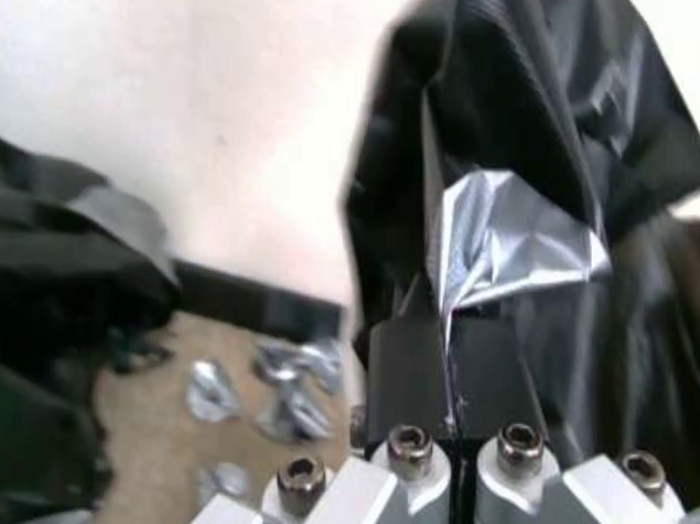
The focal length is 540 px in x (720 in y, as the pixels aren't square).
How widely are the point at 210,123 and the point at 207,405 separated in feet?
0.683

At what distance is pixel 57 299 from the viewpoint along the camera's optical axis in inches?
16.76

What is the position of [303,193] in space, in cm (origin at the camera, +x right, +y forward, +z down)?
(-4.5, 55.8, -5.3)

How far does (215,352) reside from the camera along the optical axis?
594 millimetres

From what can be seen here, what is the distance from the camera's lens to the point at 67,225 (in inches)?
17.33

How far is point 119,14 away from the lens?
500 millimetres

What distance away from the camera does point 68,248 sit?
1.387ft

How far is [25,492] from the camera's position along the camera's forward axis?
367 mm

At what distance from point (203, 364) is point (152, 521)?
147mm

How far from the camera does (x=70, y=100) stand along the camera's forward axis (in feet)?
1.762

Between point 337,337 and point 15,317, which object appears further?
point 337,337

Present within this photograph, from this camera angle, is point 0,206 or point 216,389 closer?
point 0,206

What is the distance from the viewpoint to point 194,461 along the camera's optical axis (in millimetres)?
500

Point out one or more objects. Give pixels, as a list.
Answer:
- trash bag [536,174]

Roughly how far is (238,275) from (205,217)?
0.061 m

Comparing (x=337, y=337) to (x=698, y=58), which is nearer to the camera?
(x=698, y=58)

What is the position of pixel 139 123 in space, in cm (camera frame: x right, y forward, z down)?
(-20.2, 54.1, -10.0)

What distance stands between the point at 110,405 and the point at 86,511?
107 mm
